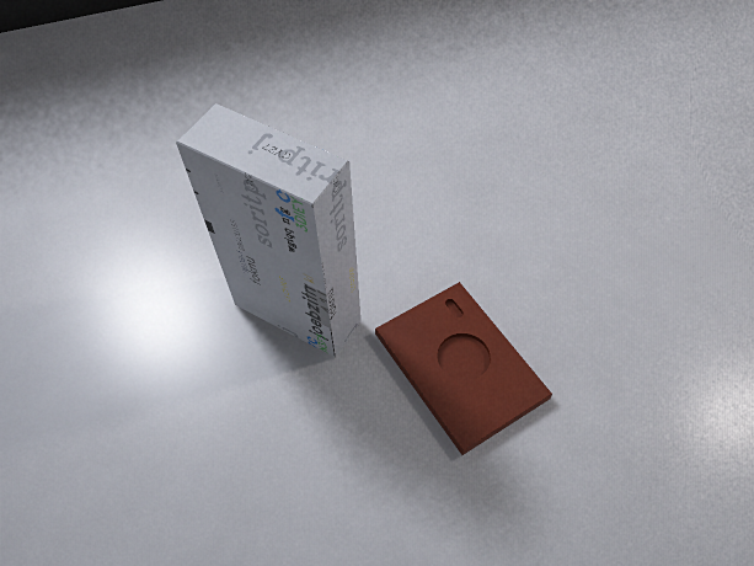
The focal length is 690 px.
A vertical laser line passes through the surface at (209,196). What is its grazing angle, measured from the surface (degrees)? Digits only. 0
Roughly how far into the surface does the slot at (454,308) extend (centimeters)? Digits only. 0.4
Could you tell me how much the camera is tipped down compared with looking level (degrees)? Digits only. 57
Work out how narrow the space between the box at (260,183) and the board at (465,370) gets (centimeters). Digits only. 1.5
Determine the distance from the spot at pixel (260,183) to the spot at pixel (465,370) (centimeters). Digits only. 20.5
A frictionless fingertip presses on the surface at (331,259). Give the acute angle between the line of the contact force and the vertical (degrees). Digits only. 90
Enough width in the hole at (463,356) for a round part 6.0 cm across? no
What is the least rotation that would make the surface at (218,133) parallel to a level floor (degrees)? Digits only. 0
